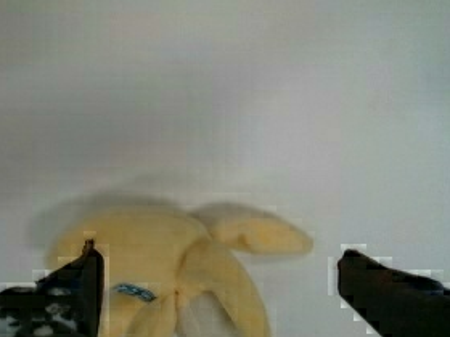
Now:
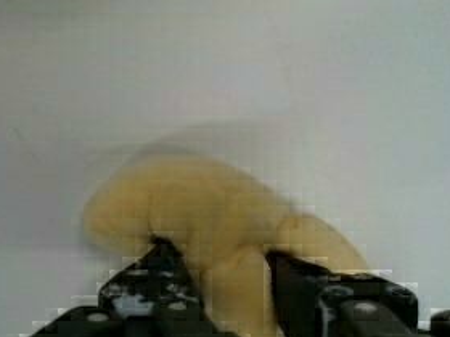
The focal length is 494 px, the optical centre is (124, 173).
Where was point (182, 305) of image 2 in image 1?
on the gripper
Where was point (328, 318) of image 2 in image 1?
on the gripper
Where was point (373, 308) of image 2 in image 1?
on the gripper
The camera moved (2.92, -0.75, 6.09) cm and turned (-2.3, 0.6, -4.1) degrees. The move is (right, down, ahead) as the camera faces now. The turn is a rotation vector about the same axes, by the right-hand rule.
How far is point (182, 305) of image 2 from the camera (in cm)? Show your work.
Same point in image 1: it moves with the camera, so can't triangulate
Depth ≈ 11.3 cm
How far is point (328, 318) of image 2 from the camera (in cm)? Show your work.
Same point in image 1: it moves with the camera, so can't triangulate
Depth ≈ 12.2 cm
